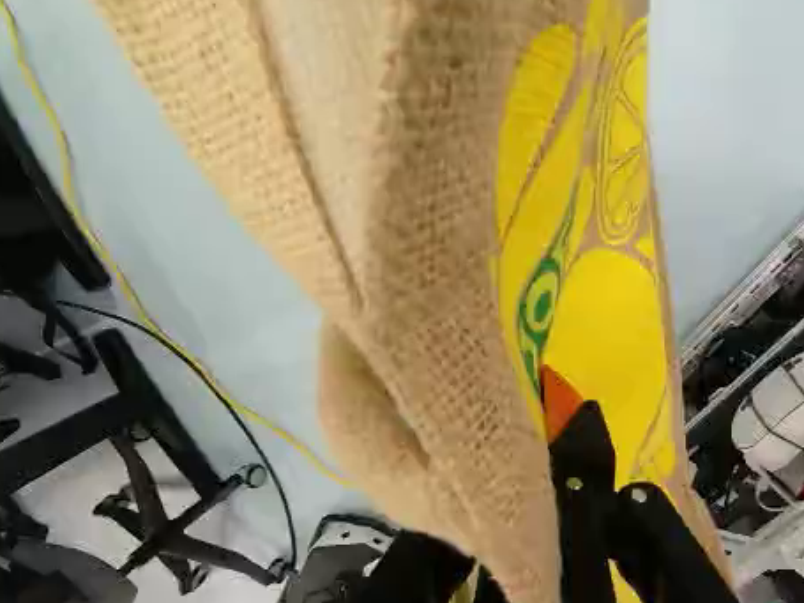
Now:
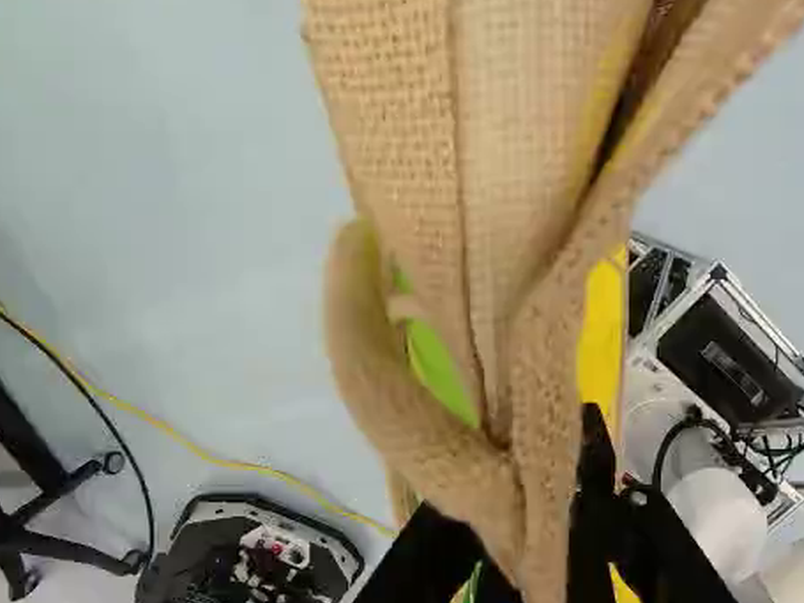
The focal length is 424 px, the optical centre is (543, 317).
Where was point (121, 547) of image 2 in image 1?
[269, 554]
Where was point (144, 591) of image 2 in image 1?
[284, 602]
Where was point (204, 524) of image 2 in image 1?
[330, 548]
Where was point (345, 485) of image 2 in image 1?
hidden
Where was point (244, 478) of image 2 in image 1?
[371, 502]
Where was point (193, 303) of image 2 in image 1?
[312, 320]
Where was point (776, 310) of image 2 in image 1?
out of view
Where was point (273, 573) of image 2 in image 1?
out of view
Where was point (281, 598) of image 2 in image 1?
out of view
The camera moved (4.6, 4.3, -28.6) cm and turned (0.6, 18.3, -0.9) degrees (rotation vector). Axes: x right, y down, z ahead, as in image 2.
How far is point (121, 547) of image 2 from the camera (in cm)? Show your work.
In image 1: (269, 554)
Lens distortion: too large to triangulate
Depth by eye ~ 130.5 cm
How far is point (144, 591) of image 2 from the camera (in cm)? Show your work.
In image 1: (284, 602)
Lens distortion: too large to triangulate
Depth by eye ~ 122.3 cm
